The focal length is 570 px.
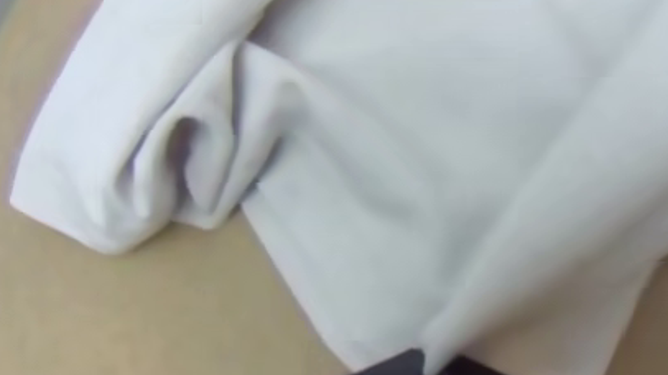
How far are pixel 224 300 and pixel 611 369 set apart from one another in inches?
5.39

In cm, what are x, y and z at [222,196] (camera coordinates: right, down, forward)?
(-4.3, 0.3, 21.5)

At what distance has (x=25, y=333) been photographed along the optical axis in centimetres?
25.1

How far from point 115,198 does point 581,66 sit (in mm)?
178

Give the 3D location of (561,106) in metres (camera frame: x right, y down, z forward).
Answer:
(0.074, -0.027, 0.174)

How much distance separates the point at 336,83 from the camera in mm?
208

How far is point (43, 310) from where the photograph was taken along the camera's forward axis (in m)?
0.248

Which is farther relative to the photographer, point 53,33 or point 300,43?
point 53,33

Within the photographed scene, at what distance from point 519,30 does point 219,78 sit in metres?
0.109

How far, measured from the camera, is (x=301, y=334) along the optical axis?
0.191m

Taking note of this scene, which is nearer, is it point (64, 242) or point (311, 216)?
point (311, 216)

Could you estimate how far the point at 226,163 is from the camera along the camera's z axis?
21.0cm

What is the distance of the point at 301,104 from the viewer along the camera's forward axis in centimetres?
20.7

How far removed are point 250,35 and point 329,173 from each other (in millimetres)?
74

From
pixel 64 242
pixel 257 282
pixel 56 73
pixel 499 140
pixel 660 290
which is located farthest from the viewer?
pixel 56 73

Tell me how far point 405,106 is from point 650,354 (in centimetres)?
11.6

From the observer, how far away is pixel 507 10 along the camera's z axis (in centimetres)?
18.9

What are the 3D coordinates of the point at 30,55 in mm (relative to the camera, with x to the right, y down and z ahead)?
(-184, -79, 300)

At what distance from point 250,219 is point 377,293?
5.7cm

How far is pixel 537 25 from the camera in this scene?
7.23 inches

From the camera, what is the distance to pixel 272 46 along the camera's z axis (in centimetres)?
22.5

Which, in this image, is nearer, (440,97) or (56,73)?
(440,97)

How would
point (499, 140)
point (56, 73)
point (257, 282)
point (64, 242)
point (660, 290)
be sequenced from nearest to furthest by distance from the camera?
point (660, 290), point (499, 140), point (257, 282), point (64, 242), point (56, 73)
